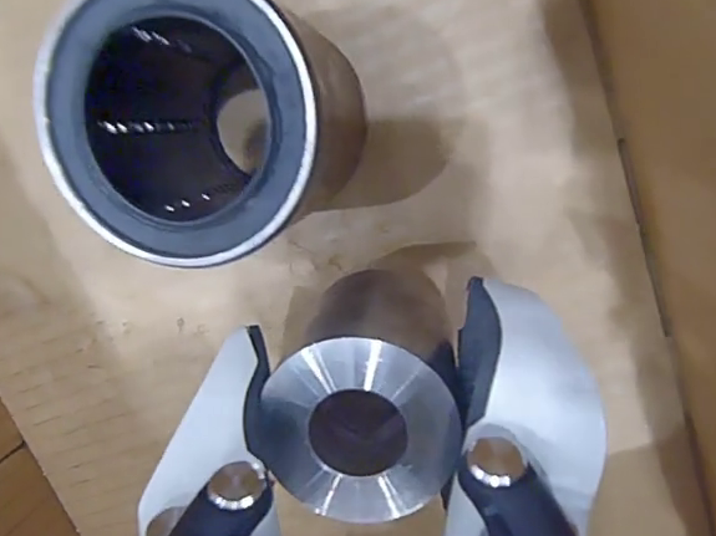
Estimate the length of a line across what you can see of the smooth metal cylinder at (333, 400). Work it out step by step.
Physical span ≈ 3.3 cm
Edges: (260, 409), (453, 387)
Span in pixels = √((453 - 260)² + (409 - 387)²) = 194 px
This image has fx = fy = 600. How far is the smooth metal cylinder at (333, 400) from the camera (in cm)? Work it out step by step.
Distance = focal length × physical span / span in pixels = 600 × 3.3 / 194 = 10.2 cm
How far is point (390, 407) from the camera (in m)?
0.10
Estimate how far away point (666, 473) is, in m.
0.18
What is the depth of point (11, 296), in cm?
19.3
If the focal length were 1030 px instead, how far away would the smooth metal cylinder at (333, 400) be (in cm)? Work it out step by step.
Distance = focal length × physical span / span in pixels = 1030 × 3.3 / 194 = 17.5 cm
